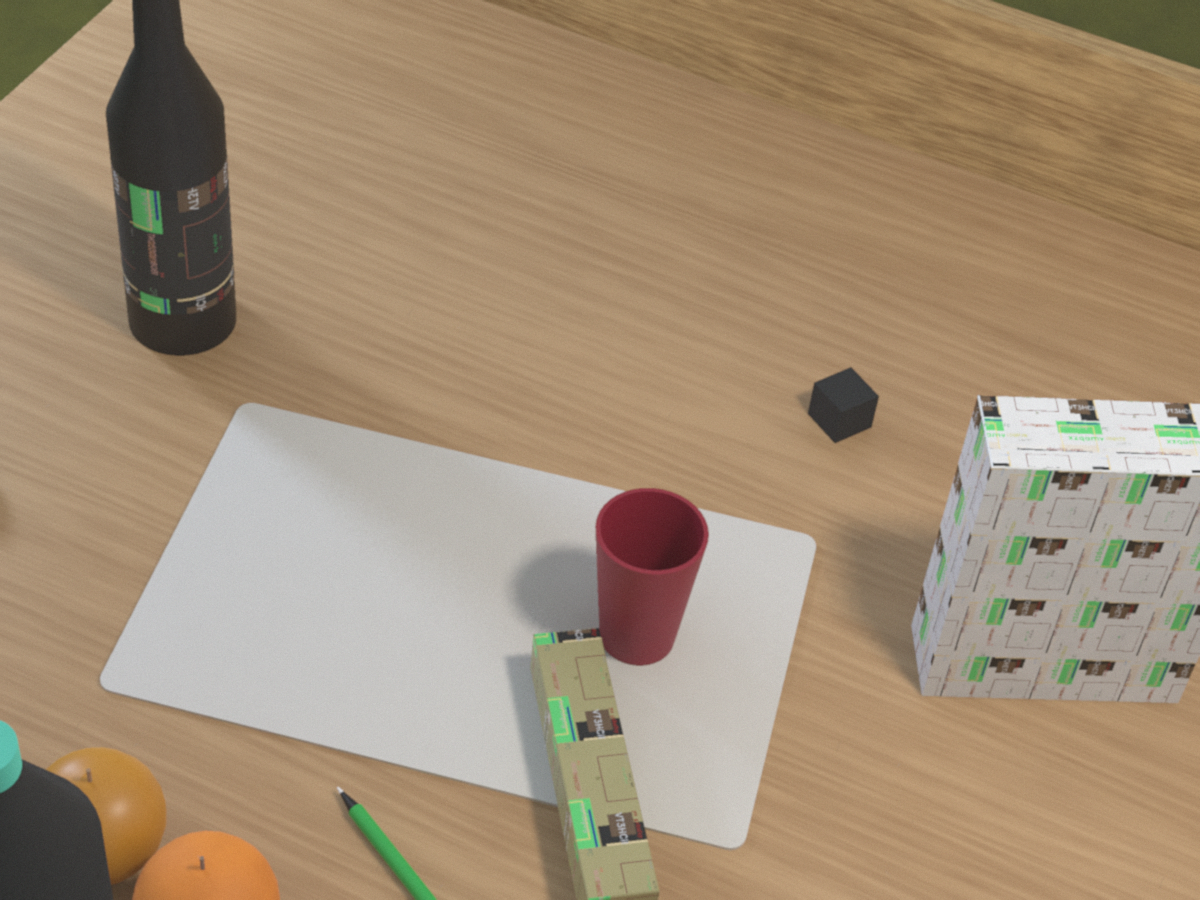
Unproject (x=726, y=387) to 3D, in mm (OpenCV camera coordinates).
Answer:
(90, -44, 1564)

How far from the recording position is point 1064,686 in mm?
1386

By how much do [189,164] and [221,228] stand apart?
72mm

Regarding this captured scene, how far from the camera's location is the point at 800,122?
5.826 ft

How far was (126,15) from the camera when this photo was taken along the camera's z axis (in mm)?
1803

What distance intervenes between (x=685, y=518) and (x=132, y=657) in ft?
1.152

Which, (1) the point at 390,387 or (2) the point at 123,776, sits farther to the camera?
(1) the point at 390,387

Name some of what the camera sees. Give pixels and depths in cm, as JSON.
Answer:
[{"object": "box", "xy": [1067, 555], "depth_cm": 129.2}, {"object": "block", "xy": [843, 405], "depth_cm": 151.5}]

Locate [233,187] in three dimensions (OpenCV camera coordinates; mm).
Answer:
(-277, -198, 1669)

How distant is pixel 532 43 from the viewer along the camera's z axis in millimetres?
1820

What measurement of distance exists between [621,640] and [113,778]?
1.066 feet

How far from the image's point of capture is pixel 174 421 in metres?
1.502

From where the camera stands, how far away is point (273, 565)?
1419mm

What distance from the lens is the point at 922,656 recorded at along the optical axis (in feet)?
4.569

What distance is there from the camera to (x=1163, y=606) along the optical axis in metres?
1.329

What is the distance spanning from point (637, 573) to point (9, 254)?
0.579 m

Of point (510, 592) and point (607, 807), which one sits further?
point (510, 592)

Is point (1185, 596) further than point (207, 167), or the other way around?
point (207, 167)
